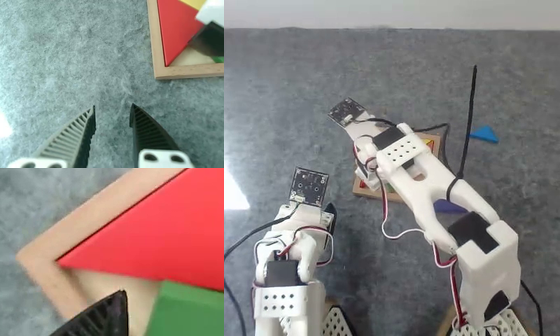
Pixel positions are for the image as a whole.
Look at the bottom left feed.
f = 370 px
how far away is the red triangle @ 192,226 from the camera in this shot
(in centimetres)
=> 12.4 centimeters
Need depth of the green square @ 199,332 from the camera. (in centimetres)
=> 12.7 centimeters
Distance of the spot at 91,319 relative to the red triangle @ 192,226? (in centimetres)
=> 4.6 centimeters
What's the range from the camera to the spot at 50,219? (in centimetres)
=> 13.7 centimeters
